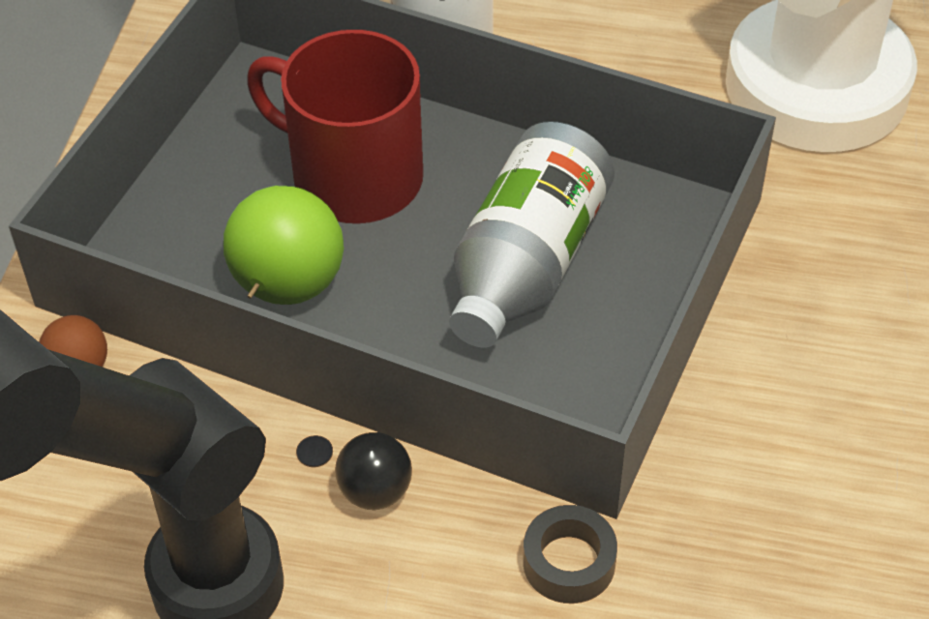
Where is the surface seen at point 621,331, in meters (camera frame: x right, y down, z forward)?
(0.094, 0.013, 1.033)

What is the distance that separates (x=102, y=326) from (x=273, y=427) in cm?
12.9

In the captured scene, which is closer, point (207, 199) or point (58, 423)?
point (58, 423)

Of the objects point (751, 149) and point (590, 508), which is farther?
point (751, 149)

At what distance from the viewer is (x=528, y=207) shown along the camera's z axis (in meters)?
1.010

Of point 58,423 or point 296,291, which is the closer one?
point 58,423

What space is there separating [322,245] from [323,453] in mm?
122

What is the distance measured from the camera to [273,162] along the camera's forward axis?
1122 mm

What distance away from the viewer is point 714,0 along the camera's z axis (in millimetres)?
1220

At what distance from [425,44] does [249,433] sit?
397 millimetres

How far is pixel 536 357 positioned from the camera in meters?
1.022

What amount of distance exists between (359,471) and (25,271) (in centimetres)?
25.1

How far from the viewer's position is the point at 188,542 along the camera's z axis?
0.854m

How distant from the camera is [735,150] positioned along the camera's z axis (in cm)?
107.2

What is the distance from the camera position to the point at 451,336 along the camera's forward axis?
1032 mm

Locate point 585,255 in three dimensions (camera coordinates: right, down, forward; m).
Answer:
(0.076, -0.033, 1.070)

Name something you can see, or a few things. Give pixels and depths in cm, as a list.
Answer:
- ball (374, 471): 93.0 cm
- coin (314, 451): 98.3 cm

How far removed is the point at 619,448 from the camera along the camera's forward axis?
35.49 inches
